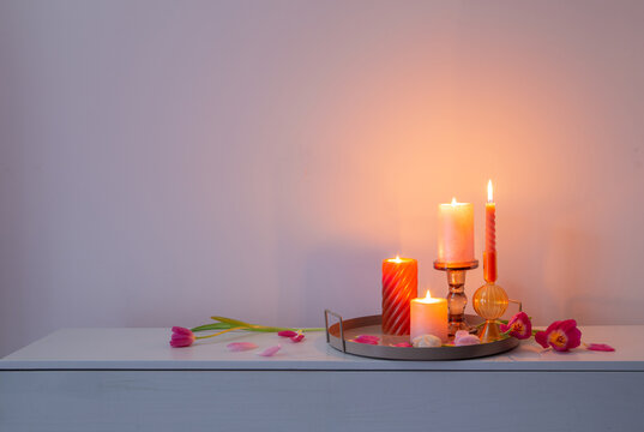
The tall twisted taper candle at column 491, row 238 appears at a camera distance of one hundred eighty-three centimetres.
The round metal tray sits one hundred sixty-eight centimetres from the camera.
Looking through the camera, the spot at column 67, row 46 is about two hundred eight centimetres away.
Straight-line distance, the pink striped pillar candle at column 398, row 294 to the spot at column 345, row 232: twenty-six centimetres.
The distance from the camera to the pink tulip at column 560, row 336 is one hundred seventy-two centimetres.
The white pillar candle at column 456, row 232 sits one hundred eighty-three centimetres from the camera.
